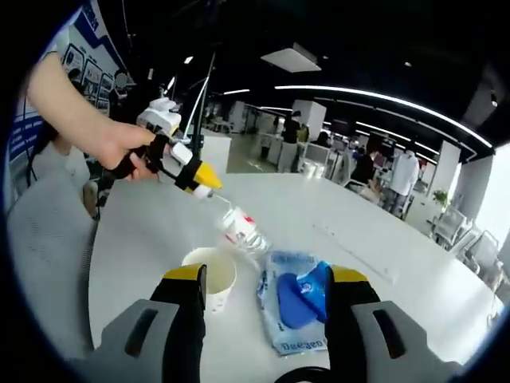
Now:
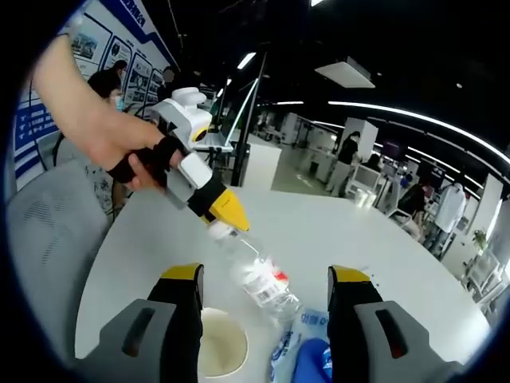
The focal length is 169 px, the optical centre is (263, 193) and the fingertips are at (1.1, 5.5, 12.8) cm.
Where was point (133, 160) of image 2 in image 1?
[134, 157]
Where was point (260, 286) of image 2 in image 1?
[236, 228]
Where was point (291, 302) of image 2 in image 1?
[262, 240]
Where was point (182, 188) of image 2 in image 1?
[174, 167]
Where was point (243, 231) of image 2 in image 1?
[217, 190]
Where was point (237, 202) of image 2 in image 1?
[212, 170]
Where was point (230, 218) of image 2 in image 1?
[208, 181]
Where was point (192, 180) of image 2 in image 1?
[181, 159]
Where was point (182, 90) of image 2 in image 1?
[159, 100]
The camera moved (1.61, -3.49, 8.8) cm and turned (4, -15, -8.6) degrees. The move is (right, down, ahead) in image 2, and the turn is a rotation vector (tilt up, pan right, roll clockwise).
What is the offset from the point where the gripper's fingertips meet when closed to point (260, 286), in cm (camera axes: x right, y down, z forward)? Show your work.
Match in image 1: (236, 228)
Lens distortion: too large to triangulate
Estimated depth ≈ 16.8 cm
Right of the camera ≈ -0.4 cm
Down from the camera ≈ 10.4 cm
Offset = (right, down, depth) - fingertips = (-0.4, 10.4, 16.8) - (1.1, 5.5, 12.8) = (-1.5, 4.9, 4.0) cm
Between the fingers? no
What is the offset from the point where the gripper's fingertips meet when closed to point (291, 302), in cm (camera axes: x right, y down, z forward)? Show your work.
Match in image 1: (262, 240)
Lens distortion: too large to triangulate
Estimated depth ≈ 17.9 cm
Right of the camera ≈ 3.5 cm
Down from the camera ≈ 13.7 cm
Offset = (right, down, depth) - fingertips = (3.5, 13.7, 17.9) - (1.1, 5.5, 12.8) = (2.4, 8.2, 5.1) cm
Between the fingers? no
